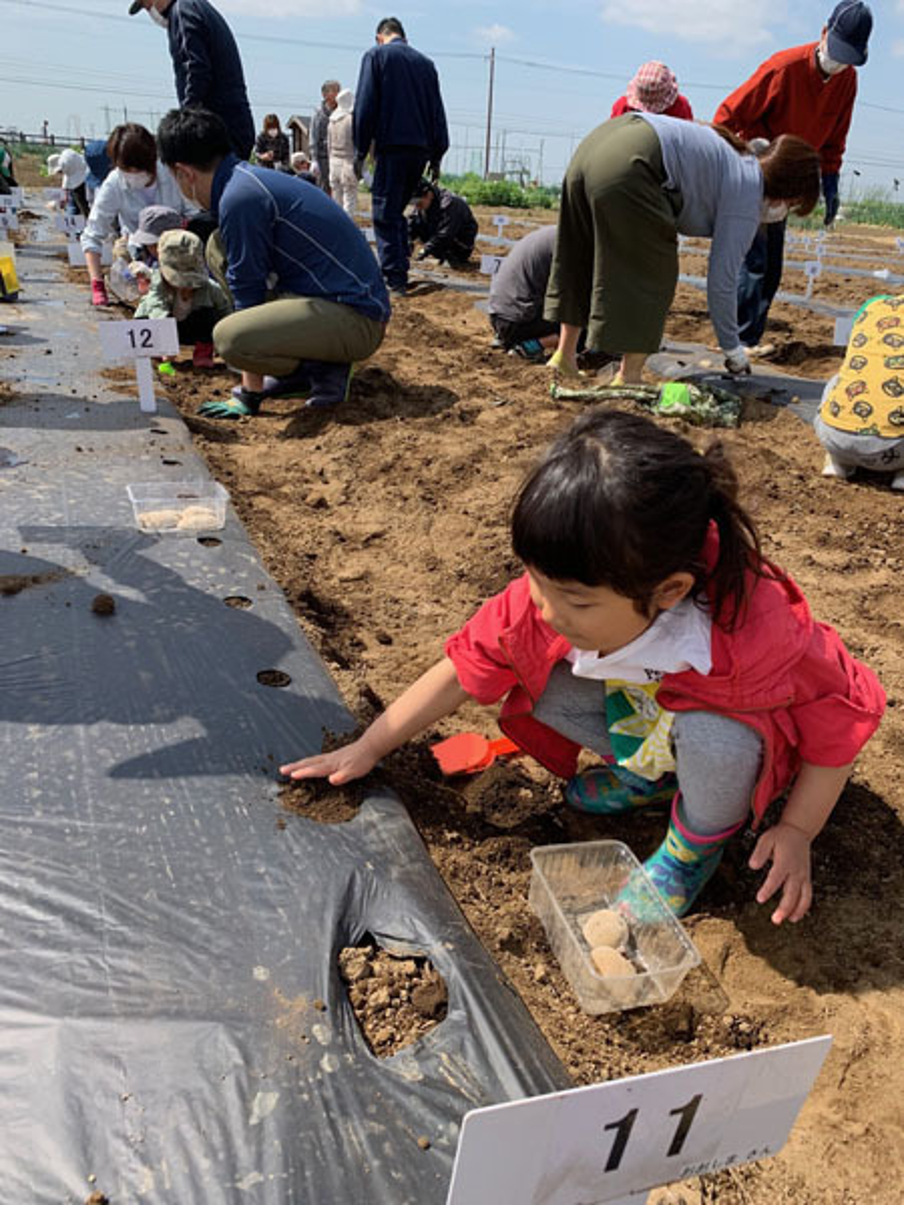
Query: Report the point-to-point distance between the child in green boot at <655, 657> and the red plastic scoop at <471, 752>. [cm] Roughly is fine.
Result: 36cm
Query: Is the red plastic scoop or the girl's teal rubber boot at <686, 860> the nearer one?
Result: the girl's teal rubber boot
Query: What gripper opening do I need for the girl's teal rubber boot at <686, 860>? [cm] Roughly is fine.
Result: 7cm
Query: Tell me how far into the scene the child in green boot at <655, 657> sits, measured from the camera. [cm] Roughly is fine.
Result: 103cm
